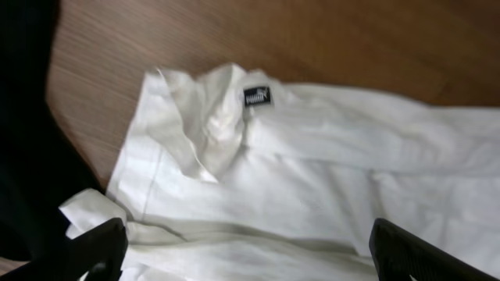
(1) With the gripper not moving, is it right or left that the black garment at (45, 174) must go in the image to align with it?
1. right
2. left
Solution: 1.
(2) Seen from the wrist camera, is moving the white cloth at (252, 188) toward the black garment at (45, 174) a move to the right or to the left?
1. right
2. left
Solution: 2.
